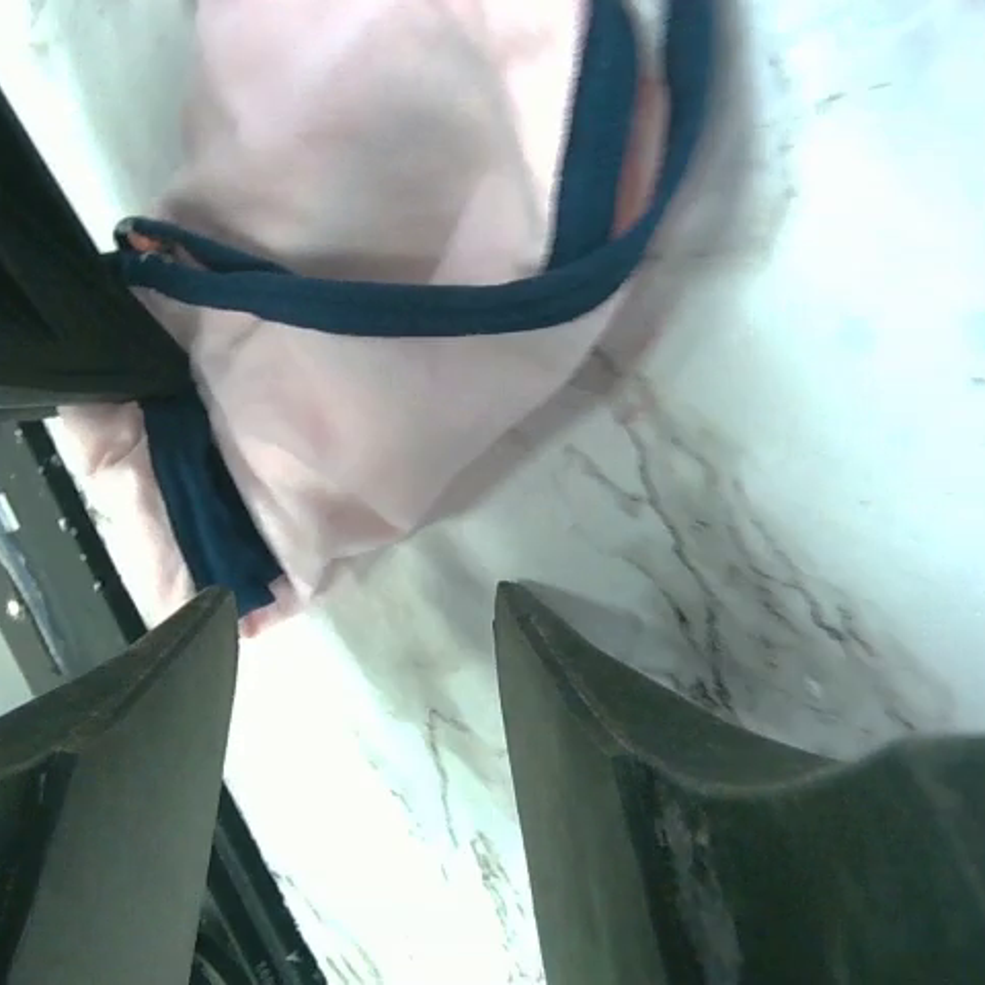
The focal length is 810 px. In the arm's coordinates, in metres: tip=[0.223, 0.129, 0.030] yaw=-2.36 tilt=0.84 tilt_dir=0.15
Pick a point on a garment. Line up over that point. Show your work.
Garment: pixel (395, 241)
Where the gripper would land: (435, 562)
Offset right in the image ~ -0.005 m
Offset up in the image ~ 0.063 m
Image right, in the arm's axes = (cos(yaw), sin(yaw)) = (cos(-2.36), sin(-2.36)) = (-0.710, -0.704)
Image up, in the arm's axes = (-sin(yaw), cos(yaw)) = (0.704, -0.710)
Move = offset right * image right + offset up * image up = -0.005 * (-0.710, -0.704) + 0.063 * (0.704, -0.710) = (0.048, -0.041) m
Goal = tip + move = (0.223, 0.129) + (0.048, -0.041) = (0.271, 0.088) m
Distance to move = sqrt(0.048**2 + (-0.041)**2) = 0.063 m
Already lined up (within 0.02 m)? 0.063 >= 0.02, so no
